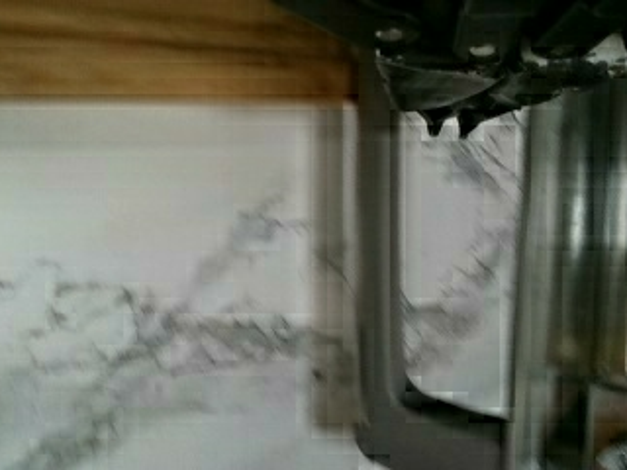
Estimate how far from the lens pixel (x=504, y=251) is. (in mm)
Estimated at 329 mm.
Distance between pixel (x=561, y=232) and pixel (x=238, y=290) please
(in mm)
Approximately 214 mm.
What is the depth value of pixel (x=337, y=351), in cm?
Pixel (x=337, y=351) sits about 25.4 cm away.
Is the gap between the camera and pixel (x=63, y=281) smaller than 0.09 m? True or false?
False
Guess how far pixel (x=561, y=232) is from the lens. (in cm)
Somewhere near 34.5 cm.
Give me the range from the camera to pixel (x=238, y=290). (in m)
0.218 m.
